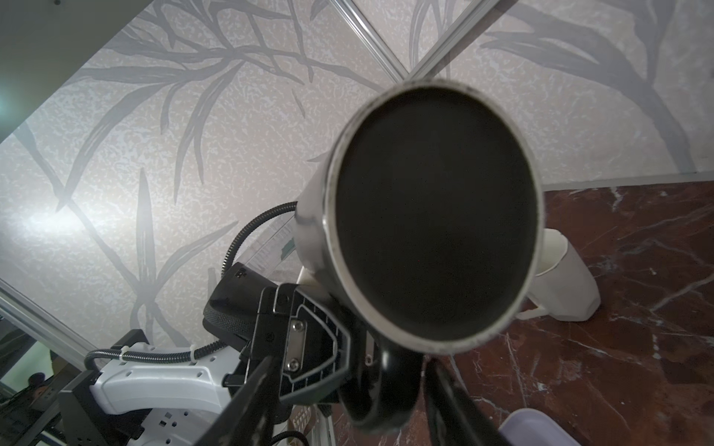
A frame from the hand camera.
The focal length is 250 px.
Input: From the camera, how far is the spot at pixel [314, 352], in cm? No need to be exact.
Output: In this image, the depth of the spot at pixel [314, 352] is roughly 16 cm.
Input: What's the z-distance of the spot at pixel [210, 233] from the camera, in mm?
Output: The z-distance from the camera to the spot at pixel [210, 233] is 649 mm.
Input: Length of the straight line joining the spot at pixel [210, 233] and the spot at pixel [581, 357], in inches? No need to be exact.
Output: Going straight from the spot at pixel [210, 233] to the spot at pixel [581, 357] covers 29 in.
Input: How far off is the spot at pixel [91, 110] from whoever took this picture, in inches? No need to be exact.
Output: Along the camera's viewing axis, the spot at pixel [91, 110] is 23 in out.
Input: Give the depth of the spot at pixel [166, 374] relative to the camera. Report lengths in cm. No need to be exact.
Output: The camera is separated from the spot at pixel [166, 374] by 28 cm.
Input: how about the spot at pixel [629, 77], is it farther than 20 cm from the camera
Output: Yes
